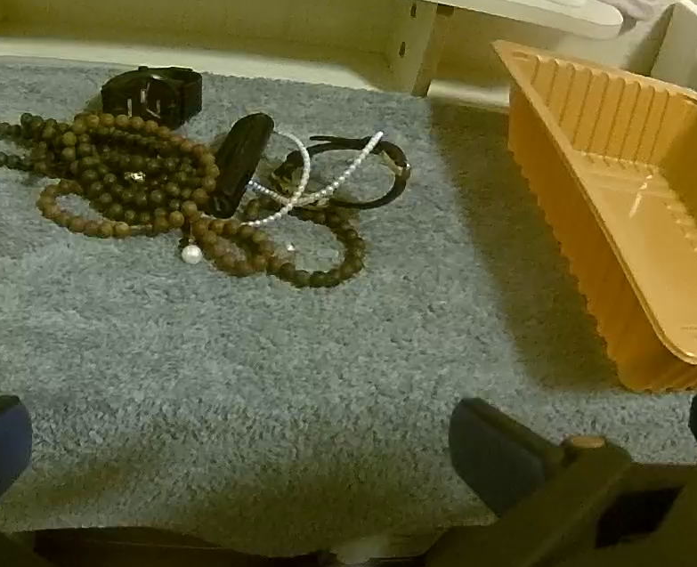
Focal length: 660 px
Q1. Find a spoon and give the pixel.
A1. There isn't a spoon in this view.

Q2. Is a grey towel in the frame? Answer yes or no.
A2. yes

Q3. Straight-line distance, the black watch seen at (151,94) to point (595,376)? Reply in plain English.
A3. In the real scene, the black watch seen at (151,94) and point (595,376) are separated by 0.286 m, point to point.

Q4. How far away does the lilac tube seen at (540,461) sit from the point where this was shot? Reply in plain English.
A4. This image doesn't seem to have a lilac tube in it.

